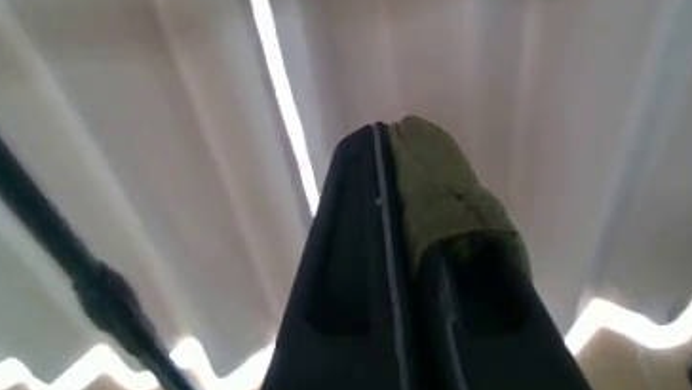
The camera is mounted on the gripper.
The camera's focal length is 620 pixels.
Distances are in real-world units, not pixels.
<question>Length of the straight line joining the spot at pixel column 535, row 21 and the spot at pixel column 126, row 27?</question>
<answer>Close to 414mm.</answer>
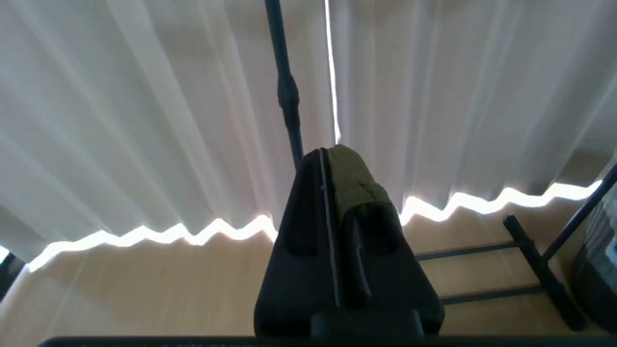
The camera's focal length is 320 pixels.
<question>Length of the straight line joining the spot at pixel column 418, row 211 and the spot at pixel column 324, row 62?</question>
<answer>Close to 732mm.</answer>
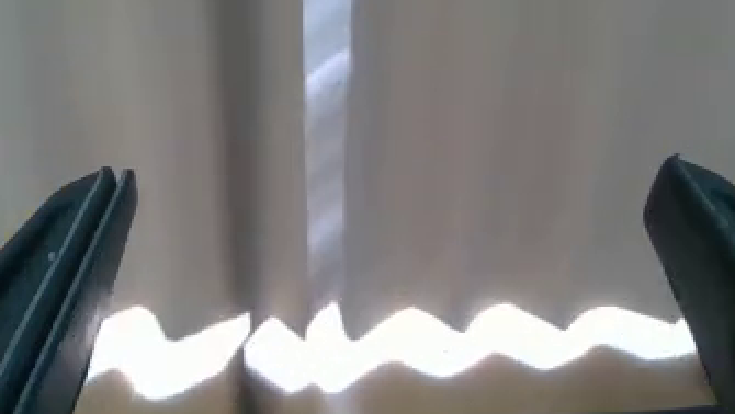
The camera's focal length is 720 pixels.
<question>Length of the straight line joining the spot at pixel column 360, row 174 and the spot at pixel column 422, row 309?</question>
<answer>Close to 274mm.</answer>
